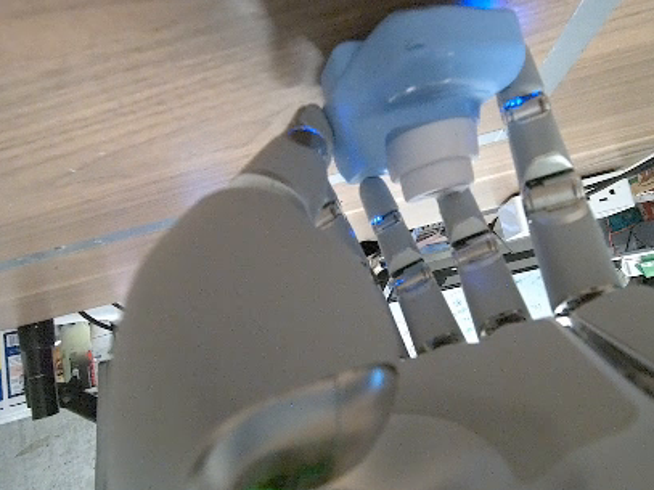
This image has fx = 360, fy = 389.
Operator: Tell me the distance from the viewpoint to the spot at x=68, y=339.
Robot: It's 47.5 inches away.
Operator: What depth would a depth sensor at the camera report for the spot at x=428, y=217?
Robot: It's 17.7 inches away.
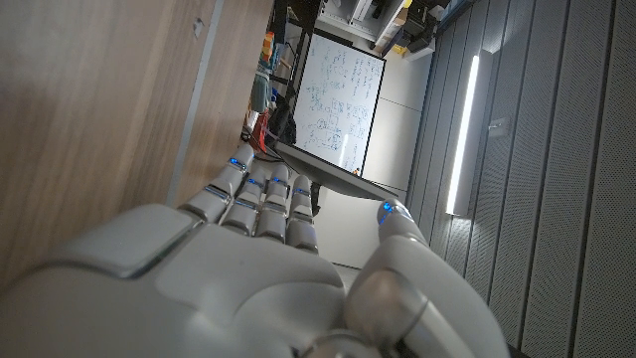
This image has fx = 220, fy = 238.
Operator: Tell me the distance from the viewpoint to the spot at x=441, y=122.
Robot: It's 84.7 inches away.
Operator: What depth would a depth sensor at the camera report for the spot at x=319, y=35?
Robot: It's 81.5 inches away.
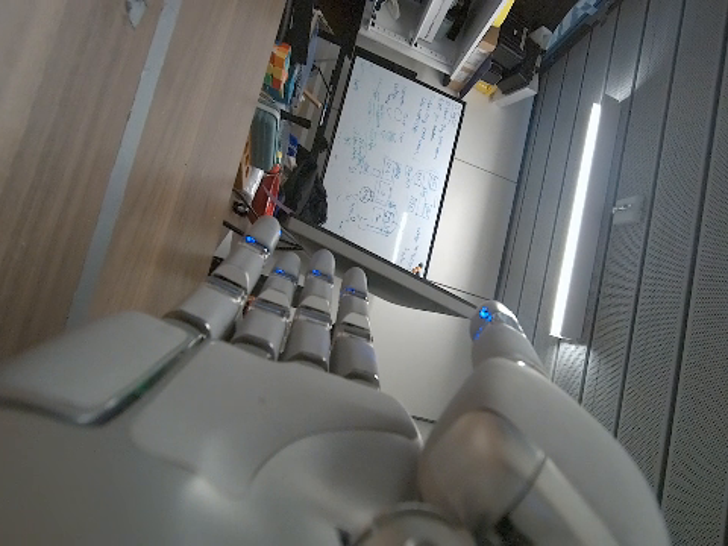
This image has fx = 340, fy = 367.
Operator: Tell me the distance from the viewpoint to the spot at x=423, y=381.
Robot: It's 91.0 inches away.
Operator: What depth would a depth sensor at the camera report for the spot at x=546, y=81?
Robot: It's 99.4 inches away.
